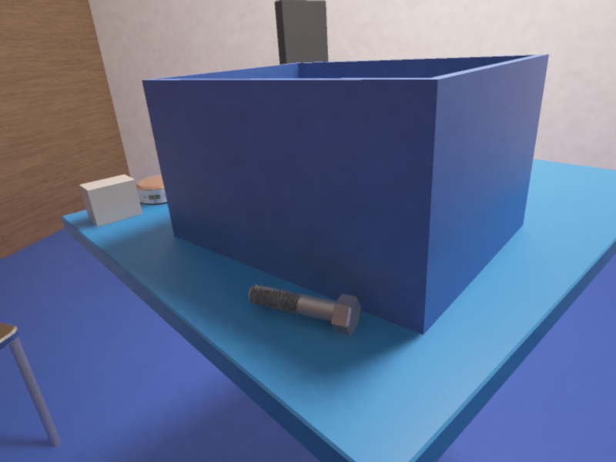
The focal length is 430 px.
The distance from the block @ column 111, row 199 to the spot at pixel column 226, row 255 is 264 mm.
The camera sees the bolt @ column 310, row 306 at a depth of 402 mm.
The estimated depth of the spot at pixel column 374, row 112 from the camera is 340 mm.
Measured point to point, the bolt @ column 310, row 306 and the spot at pixel column 219, row 115 are 232 mm apart.
Measured from the camera, the spot at pixel column 564, row 364 is 1603 mm away.
Comparing how far the spot at pixel column 129, row 363 and the block @ column 111, row 199 are from the camera, the nearer is the block @ column 111, row 199.
The z-distance from the camera to the spot at pixel column 163, row 168 is 584 mm.
